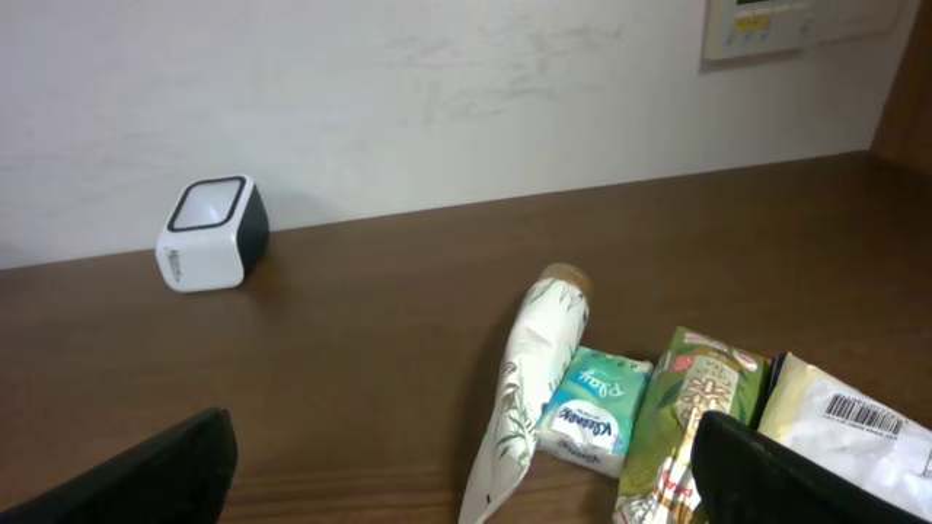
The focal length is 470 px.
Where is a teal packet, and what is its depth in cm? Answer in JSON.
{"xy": [590, 414], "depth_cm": 26.6}
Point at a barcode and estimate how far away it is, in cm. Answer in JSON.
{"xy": [846, 408], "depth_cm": 21.6}
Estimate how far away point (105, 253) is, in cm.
63.7
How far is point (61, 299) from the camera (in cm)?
54.0
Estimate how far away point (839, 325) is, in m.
0.351
